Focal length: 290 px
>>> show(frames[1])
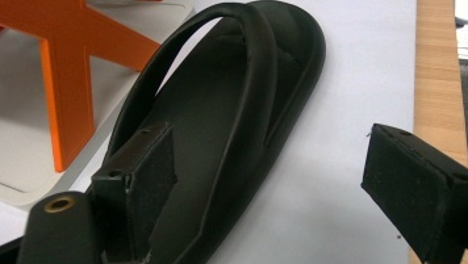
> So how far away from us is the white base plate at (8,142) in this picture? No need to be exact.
24 cm
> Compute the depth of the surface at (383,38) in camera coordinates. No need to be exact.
25 cm
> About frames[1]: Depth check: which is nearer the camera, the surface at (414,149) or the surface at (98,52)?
The surface at (414,149)
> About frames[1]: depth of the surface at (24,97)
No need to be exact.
27 cm
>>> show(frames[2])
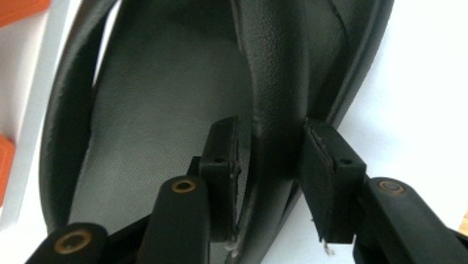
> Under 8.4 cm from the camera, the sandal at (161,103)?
Nope
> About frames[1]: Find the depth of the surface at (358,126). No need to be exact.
20 cm
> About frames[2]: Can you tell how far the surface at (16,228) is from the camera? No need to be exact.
16 cm
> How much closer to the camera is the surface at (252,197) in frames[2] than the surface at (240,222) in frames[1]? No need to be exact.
8 cm
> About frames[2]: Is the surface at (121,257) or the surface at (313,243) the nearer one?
The surface at (121,257)
